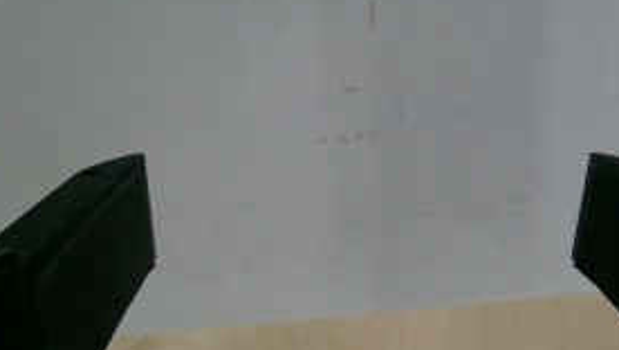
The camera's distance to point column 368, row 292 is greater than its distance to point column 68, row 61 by 5 centimeters.
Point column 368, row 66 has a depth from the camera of 25 centimeters.
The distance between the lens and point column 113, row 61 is 25 centimeters.
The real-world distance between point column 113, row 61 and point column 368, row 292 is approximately 20 centimeters.
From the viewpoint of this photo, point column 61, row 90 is 26 centimeters away.
